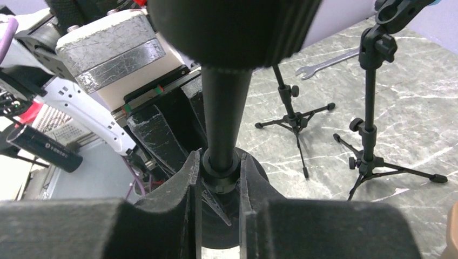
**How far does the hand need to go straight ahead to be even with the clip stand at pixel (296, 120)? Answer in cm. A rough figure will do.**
About 26 cm along the axis.

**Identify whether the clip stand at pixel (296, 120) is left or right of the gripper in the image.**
Should be right.

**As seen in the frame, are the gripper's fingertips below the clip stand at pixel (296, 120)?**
Yes.

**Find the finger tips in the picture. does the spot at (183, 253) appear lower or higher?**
The spot at (183, 253) is lower in the picture.

